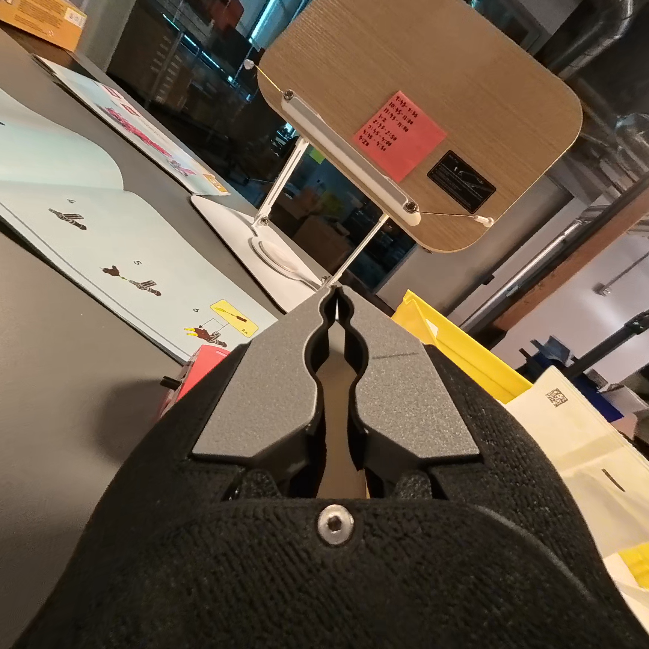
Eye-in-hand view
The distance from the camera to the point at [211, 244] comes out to thirteen inches.
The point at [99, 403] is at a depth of six inches.
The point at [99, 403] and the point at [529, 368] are one hundred nineteen inches apart.
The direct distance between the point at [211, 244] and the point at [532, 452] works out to thirteen inches.
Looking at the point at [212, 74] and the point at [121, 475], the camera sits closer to the point at [121, 475].
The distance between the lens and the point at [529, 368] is ninety-nine inches.
